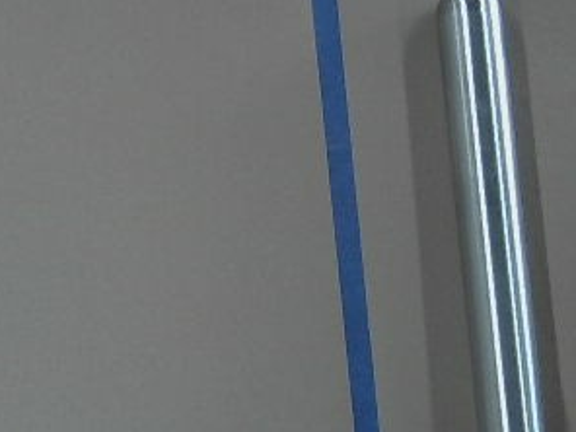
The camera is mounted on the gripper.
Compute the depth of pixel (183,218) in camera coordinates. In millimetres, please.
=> 350mm
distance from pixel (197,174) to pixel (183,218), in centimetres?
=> 1.8cm
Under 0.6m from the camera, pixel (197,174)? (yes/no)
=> yes
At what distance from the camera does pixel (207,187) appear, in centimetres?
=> 35.0cm
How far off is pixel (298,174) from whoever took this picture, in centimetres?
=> 35.2cm
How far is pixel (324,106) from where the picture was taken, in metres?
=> 0.351m
